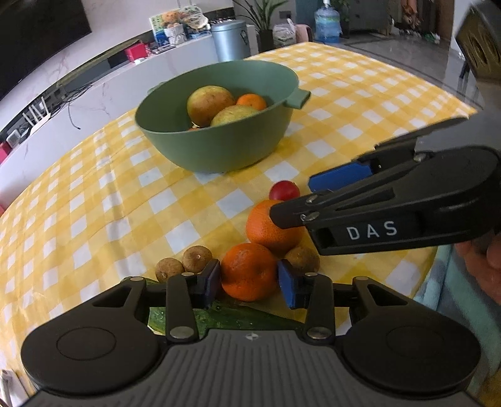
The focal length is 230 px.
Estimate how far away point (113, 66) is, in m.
1.33
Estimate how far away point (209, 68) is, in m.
0.31
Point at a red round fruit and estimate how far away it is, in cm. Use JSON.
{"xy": [284, 190], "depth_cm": 21.4}
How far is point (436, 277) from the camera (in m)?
0.15
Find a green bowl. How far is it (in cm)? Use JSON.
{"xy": [219, 150], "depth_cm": 21.3}
